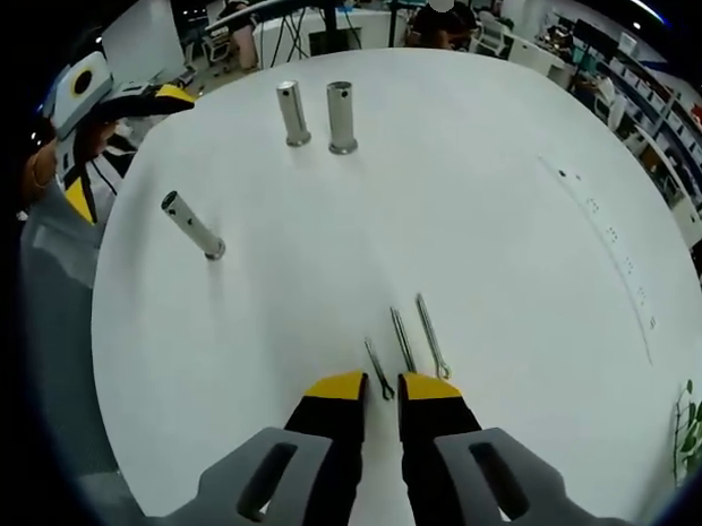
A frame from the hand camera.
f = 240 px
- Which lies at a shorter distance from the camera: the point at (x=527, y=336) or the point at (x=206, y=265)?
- the point at (x=527, y=336)
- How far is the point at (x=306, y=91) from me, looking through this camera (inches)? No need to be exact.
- about 11 in
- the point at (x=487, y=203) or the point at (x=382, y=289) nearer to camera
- the point at (x=382, y=289)
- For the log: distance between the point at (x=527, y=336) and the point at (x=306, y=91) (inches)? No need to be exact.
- about 15 in
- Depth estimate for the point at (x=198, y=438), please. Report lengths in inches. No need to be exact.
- about 4 in
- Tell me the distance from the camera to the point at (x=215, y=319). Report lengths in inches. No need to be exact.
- about 6 in
